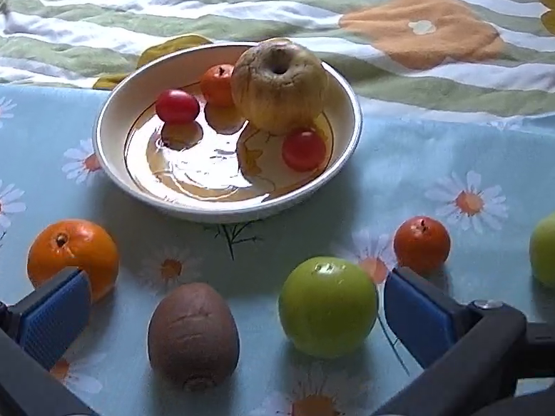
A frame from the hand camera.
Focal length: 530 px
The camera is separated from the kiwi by 26.3 cm.
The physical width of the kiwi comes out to 4.8 cm.
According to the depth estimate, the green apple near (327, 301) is 26.2 cm from the camera.
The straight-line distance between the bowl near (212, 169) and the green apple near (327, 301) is 15.9 cm.
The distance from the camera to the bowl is 39.3 cm.
